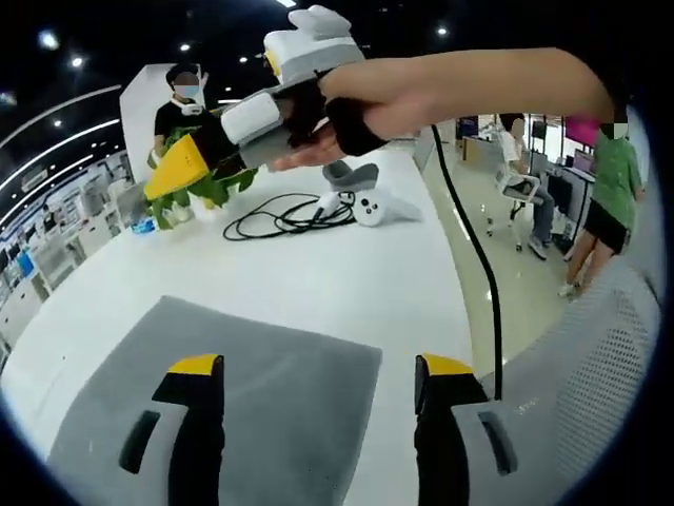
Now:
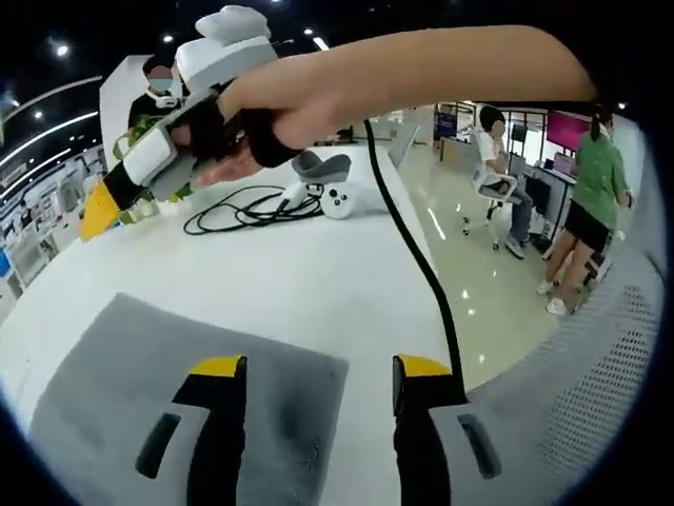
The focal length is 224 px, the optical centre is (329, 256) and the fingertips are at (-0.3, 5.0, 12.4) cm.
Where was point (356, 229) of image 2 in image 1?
[387, 235]
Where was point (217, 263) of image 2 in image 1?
[261, 267]
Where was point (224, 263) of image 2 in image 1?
[268, 267]
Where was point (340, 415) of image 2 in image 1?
[374, 401]
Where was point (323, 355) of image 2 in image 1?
[359, 345]
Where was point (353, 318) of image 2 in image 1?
[386, 316]
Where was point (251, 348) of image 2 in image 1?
[295, 341]
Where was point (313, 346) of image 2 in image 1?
[350, 337]
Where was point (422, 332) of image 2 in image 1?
[451, 332]
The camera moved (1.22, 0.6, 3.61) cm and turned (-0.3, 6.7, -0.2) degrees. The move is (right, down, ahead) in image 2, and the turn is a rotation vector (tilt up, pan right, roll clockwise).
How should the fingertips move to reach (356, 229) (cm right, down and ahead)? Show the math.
Same point in image 1: (387, 235)
Lens distortion: small
Corrected for the turn = (387, 235) rotated by (0.3, -6.7, 0.2) degrees = (360, 234)
Disparity in y = 234 − 229 = 5 px, too small to triangulate
Estimated depth ≈ 36.2 cm
Right of the camera = (x − centre x) × depth / focal length = (356 − 329) × 36.2 / 224 = 4.4 cm
Down from the camera = (y − centre y) × depth / focal length = (229 − 256) × 36.2 / 224 = -4.4 cm
From the fingertips = (right, down, depth) − fingertips = (4.4, -4.4, 36.2) − (-0.3, 5.0, 12.4) = (4.7, -9.4, 23.8) cm
If I closed now, would that point be between the fingertips? no
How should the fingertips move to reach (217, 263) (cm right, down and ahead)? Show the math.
Same point in image 1: (261, 267)
Lens distortion: too large to triangulate
Estimated depth ≈ 29.3 cm
Right of the camera ≈ -16.0 cm
Down from the camera ≈ 1.0 cm
From the fingertips = (right, down, depth) − fingertips = (-16.0, 1.0, 29.3) − (-0.3, 5.0, 12.4) = (-15.7, -4.0, 16.9) cm
If I closed now, would that point be between the fingertips? no
